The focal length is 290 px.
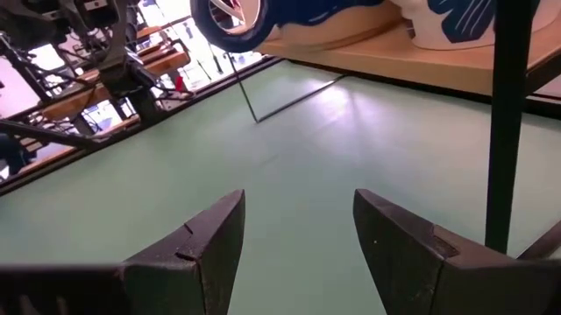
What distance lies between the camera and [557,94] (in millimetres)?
307

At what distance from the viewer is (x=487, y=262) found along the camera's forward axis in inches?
2.31

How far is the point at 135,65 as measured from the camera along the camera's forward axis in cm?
59.5

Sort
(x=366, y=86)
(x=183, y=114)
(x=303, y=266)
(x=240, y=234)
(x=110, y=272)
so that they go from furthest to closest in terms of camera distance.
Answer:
(x=183, y=114)
(x=366, y=86)
(x=303, y=266)
(x=240, y=234)
(x=110, y=272)

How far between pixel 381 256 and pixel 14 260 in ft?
1.737

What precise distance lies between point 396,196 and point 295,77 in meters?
0.431

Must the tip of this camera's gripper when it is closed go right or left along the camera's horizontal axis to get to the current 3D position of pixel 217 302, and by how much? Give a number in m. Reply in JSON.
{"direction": "left", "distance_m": 0.026}

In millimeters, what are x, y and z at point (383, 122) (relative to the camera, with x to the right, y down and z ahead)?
(144, -50, 392)

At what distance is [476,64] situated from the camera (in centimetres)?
12.1

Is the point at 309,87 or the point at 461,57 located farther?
the point at 309,87

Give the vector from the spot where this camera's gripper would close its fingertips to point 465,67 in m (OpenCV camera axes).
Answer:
(0.071, -0.058, 0.014)

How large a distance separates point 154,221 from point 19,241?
25.7cm

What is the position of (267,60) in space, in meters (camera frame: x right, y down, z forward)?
(-0.033, -0.274, 0.793)

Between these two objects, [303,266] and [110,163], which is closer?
[303,266]

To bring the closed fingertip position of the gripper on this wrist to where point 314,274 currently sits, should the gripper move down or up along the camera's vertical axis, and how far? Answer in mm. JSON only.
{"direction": "down", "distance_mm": 80}

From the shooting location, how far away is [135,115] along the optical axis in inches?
29.27

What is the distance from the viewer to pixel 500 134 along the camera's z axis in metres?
0.125

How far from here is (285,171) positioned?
0.370 m

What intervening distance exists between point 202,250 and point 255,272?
21.5 cm

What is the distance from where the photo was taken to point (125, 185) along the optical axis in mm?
479

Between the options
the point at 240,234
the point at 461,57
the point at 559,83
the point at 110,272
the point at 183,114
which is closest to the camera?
the point at 110,272

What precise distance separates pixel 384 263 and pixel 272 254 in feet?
0.656

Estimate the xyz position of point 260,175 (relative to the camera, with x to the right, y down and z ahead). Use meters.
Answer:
(-0.025, 0.023, 0.381)

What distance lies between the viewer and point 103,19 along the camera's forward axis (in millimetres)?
438

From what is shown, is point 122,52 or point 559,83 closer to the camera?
point 559,83

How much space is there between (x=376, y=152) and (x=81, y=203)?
0.485m

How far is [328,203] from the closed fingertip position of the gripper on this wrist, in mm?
199
